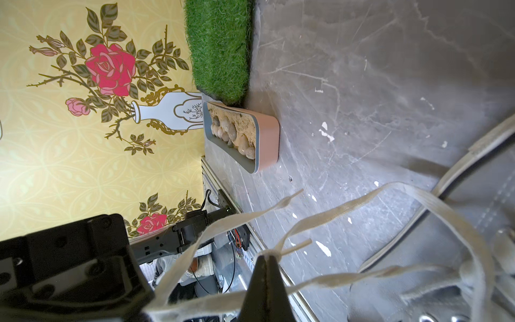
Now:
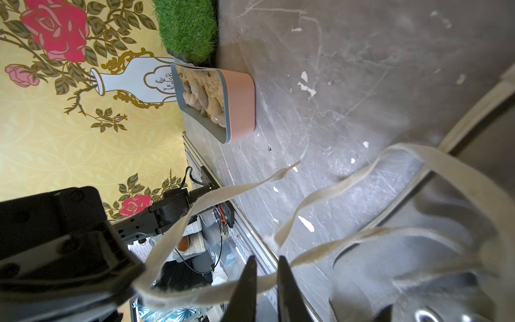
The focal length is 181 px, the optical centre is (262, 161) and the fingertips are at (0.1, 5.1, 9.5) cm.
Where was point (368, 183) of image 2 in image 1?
[379, 215]
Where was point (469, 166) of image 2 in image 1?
[452, 209]
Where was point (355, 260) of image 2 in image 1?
[370, 281]
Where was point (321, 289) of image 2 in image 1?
[337, 313]
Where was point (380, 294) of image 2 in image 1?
[391, 311]
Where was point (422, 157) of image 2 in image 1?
[418, 198]
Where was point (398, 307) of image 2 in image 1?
[406, 315]
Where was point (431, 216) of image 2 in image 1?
[429, 244]
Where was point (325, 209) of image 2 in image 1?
[342, 236]
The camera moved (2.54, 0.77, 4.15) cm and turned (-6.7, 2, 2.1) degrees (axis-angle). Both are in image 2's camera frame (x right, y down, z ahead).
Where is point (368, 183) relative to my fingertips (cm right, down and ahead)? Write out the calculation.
Same point in image 1: (379, 215)
Lens distortion: small
With the camera's turn undone = (379, 215) rotated by (6.7, -2, -2.1) degrees = (369, 188)
Parallax in y = 188 - 183 = 5 px, too small to triangulate
Estimated depth ~ 15.0 cm
Right of the camera = (x - centre x) * depth / focal length = (368 - 262) * 15.0 / 181 = 8.8 cm
Down from the camera = (y - centre y) * depth / focal length = (183 - 161) * 15.0 / 181 = 1.8 cm
Offset = (right, down, depth) - fingertips = (8.8, 1.8, 15.0) - (0.1, 5.1, 9.5) = (8.7, -3.3, 5.5) cm
Between the fingers? no
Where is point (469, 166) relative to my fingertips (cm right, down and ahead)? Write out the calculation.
Same point in image 1: (452, 209)
Lens distortion: small
With the camera's turn undone = (452, 209) rotated by (6.7, -2, -2.1) degrees = (437, 179)
Parallax in x = 437 - 469 = -32 px
Pixels from centre = 437 - 262 = 175 px
Depth = (focal length * move right - pixels from centre * move ahead) / parallax = (181 * 2.54 - 175 * 4.15) / (-32) = (459.74 - 726.25) / (-32) = -266.51 / (-32) = 8.3 cm
Right of the camera = (x - centre x) * depth / focal length = (469 - 262) * 8.3 / 181 = 9.5 cm
Down from the camera = (y - centre y) * depth / focal length = (166 - 161) * 8.3 / 181 = 0.2 cm
Offset = (right, down, depth) - fingertips = (9.5, 0.2, 8.3) - (0.1, 5.1, 9.5) = (9.4, -4.9, -1.2) cm
Between the fingers? no
